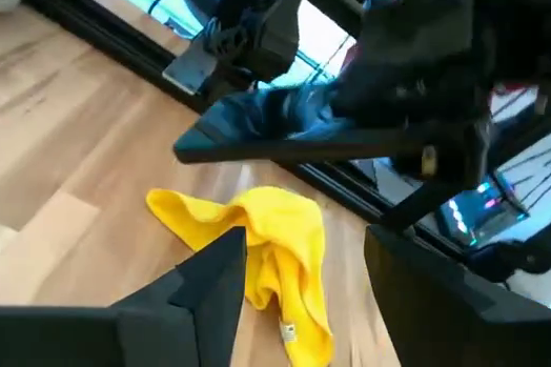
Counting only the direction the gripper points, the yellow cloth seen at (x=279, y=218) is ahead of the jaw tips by 21.4 centimetres.
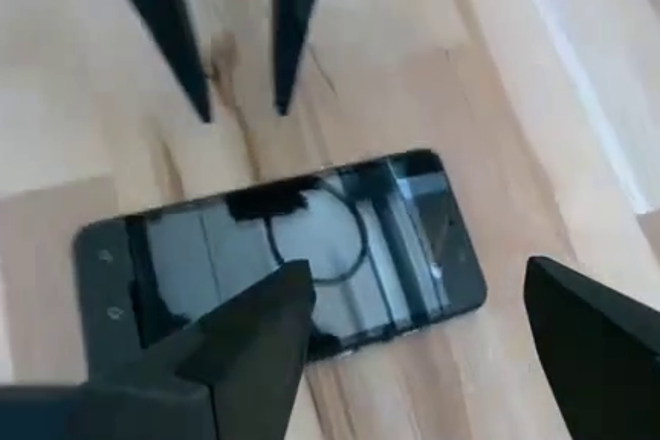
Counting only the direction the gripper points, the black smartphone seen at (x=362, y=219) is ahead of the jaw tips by 9.2 centimetres.
